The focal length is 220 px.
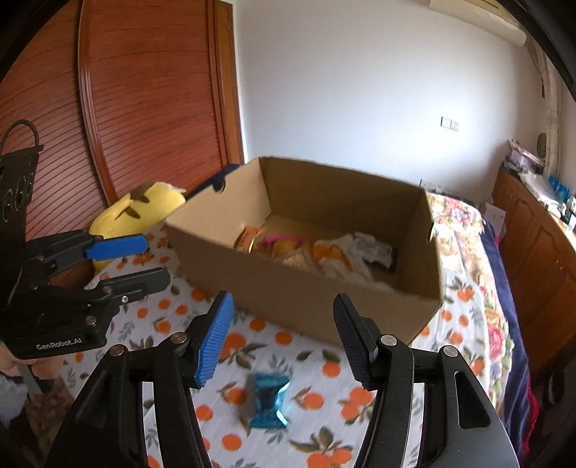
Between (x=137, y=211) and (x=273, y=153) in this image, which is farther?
(x=273, y=153)

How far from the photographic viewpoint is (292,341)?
0.810 feet

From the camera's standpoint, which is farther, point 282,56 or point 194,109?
point 282,56

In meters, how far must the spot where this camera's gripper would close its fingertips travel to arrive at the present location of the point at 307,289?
0.062

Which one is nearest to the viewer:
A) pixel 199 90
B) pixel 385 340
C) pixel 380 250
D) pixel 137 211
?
pixel 385 340

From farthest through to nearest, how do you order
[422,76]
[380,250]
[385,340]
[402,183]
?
1. [422,76]
2. [380,250]
3. [402,183]
4. [385,340]

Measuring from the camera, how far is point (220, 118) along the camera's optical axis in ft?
3.403

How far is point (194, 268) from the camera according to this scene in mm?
270

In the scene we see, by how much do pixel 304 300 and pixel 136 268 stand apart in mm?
326

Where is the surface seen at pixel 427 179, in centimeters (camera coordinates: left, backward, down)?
(-129.2, -161.6, -52.2)

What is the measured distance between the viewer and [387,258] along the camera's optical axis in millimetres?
330

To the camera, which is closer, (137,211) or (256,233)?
(256,233)

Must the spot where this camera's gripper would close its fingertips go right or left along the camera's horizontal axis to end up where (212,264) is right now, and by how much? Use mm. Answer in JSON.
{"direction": "left", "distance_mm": 79}

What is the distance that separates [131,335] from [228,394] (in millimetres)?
167

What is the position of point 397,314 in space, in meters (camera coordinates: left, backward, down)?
(-0.096, -0.159, 0.063)

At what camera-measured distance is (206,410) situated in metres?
0.175

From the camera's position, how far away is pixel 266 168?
40.8 centimetres

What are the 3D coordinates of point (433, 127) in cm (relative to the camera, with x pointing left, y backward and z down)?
(-124.2, -133.2, -90.2)

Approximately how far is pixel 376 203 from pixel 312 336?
23.7cm

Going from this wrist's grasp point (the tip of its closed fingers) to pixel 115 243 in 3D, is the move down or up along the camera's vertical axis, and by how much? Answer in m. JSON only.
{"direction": "up", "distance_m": 0.032}

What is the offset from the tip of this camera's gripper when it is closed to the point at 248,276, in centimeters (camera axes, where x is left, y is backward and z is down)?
(3.5, -8.7, 0.1)

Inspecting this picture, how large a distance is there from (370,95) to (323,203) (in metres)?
1.643

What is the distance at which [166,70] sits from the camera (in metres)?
0.638

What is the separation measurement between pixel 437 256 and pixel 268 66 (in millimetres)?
2145

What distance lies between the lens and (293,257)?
0.965 ft

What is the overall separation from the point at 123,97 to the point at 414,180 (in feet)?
6.906

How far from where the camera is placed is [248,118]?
2006 mm
